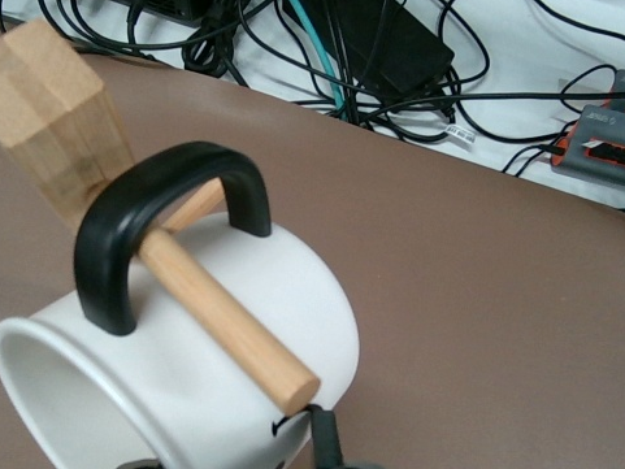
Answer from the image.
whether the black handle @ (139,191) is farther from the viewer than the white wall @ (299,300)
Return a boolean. False
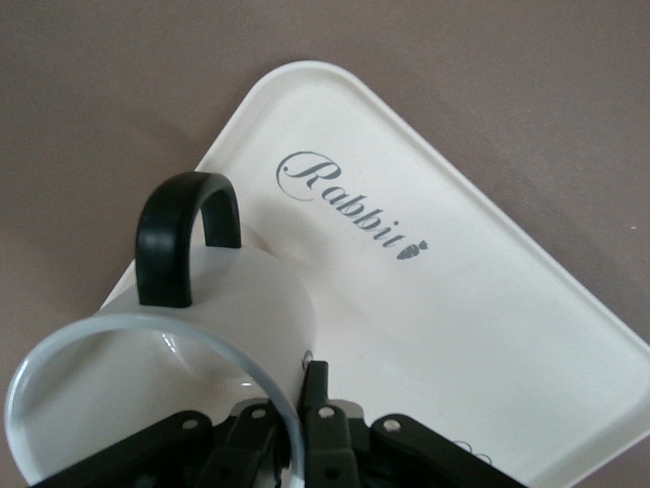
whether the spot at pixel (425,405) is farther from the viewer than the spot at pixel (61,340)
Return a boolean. True
